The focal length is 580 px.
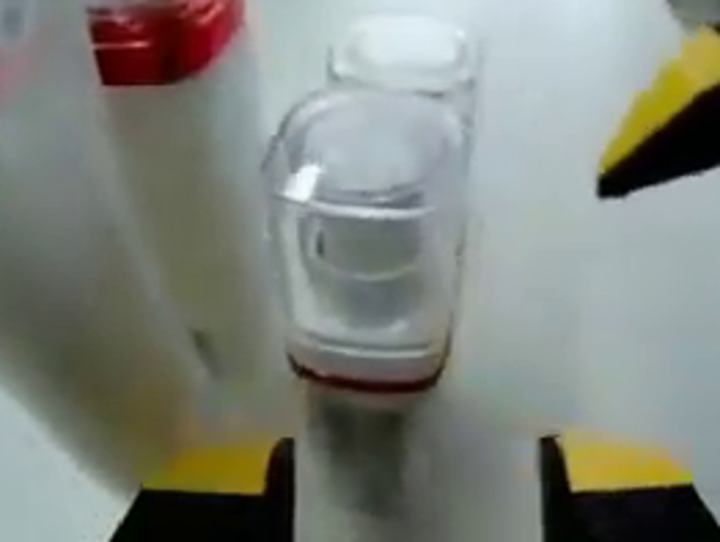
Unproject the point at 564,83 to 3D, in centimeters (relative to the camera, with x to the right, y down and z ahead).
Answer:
(12.4, -11.1, 32.4)

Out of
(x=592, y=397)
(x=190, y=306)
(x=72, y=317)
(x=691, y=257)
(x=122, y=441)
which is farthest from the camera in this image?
(x=691, y=257)

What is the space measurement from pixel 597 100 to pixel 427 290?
0.27 m

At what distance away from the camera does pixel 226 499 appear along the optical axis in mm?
91

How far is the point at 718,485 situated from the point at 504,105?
0.23 meters

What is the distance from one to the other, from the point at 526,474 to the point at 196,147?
0.13 meters

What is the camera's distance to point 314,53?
35.1 centimetres

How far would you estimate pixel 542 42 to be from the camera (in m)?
0.36

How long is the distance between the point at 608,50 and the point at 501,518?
324 millimetres

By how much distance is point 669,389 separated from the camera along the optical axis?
0.18 meters

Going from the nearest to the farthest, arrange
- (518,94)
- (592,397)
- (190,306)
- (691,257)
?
(190,306) < (592,397) < (691,257) < (518,94)

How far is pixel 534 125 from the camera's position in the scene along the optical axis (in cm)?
29.3

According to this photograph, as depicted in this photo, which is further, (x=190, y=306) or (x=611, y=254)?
(x=611, y=254)

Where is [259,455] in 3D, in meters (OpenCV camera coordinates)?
(-0.019, 0.034, 0.104)

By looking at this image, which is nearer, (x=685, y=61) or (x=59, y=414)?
(x=59, y=414)

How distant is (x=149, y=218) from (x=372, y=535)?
108mm

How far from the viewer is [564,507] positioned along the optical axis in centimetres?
9.0

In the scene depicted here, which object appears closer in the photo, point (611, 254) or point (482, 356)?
point (482, 356)

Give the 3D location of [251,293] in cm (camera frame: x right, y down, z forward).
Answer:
(-2.8, 0.6, 14.9)

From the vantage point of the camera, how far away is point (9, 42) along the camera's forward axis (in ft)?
0.20

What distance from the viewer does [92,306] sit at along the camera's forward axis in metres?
0.09

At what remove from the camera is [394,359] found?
0.308 ft

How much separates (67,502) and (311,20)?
1.136ft
